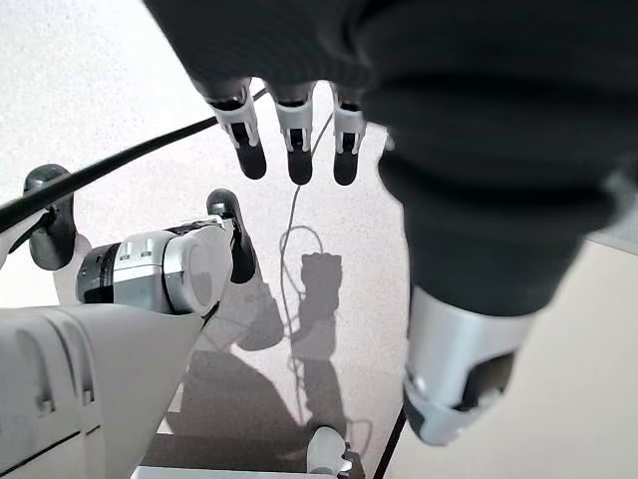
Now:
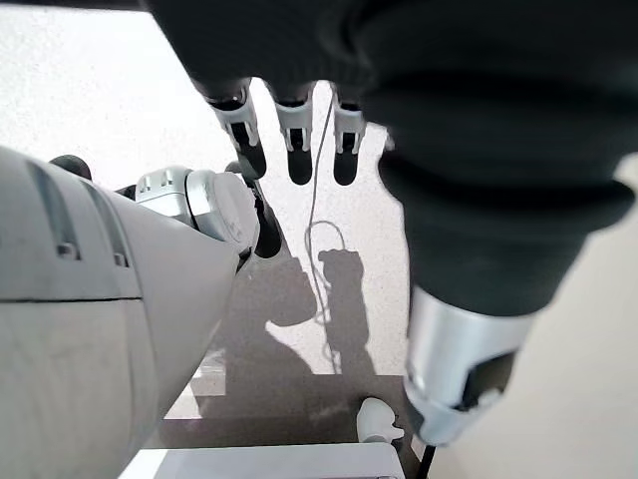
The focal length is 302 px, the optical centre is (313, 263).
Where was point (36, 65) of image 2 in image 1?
[32, 74]
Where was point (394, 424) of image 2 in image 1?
[343, 456]
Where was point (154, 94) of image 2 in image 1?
[147, 117]
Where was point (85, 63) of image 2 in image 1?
[82, 79]
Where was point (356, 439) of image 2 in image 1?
[304, 469]
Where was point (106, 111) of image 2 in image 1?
[97, 127]
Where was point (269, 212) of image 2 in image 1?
[246, 239]
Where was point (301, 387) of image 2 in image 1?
[258, 411]
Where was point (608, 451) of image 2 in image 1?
out of view
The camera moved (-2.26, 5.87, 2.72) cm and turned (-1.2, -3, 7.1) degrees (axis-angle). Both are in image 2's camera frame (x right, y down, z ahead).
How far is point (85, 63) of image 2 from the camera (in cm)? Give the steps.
Match in image 1: (82, 79)
Lens distortion: small
Without the rotation = (82, 79) rotated by (1.2, 3, -7.1) degrees = (83, 106)
Parallax in y = 106 - 63 = 43 px
Pixels from centre = 106 - 263 = -157 px
Depth = (focal length * move down - pixels from centre * move ahead) / parallax = (302 * 5.87 - (-157) * 2.72) / 43 = (1772.74 - (-427.04)) / 43 = 2199.78 / 43 = 51.2 cm
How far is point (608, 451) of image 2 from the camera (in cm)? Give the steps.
Match in image 1: out of view, so can't triangulate
Estimated depth ≈ 41.8 cm
